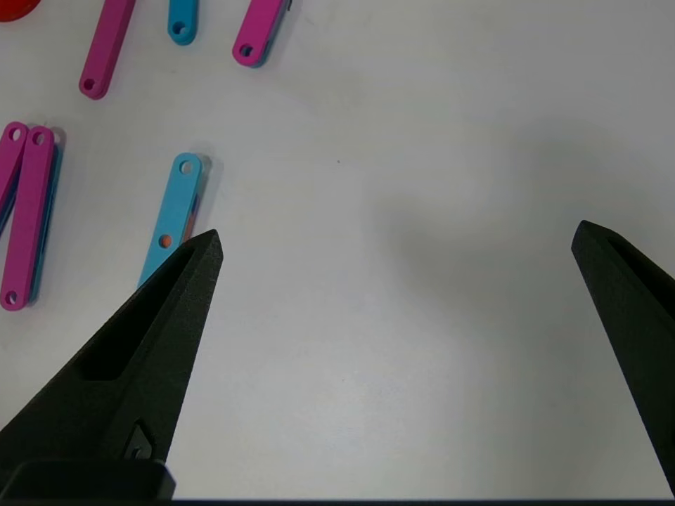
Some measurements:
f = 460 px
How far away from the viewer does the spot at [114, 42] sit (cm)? 33.2 cm
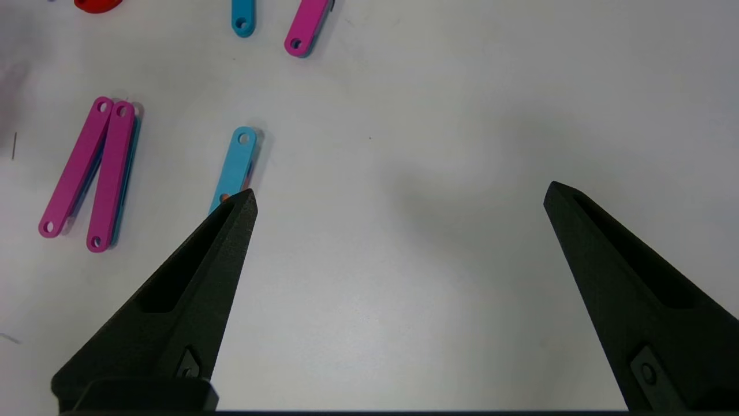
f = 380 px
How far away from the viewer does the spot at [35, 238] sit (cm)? 33.0 cm
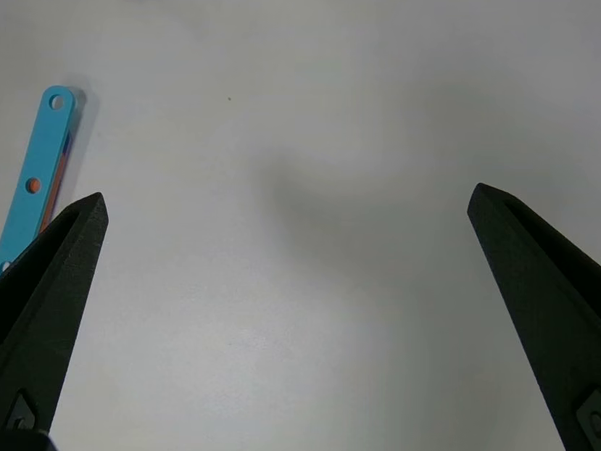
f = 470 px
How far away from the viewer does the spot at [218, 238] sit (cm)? 25.9 cm
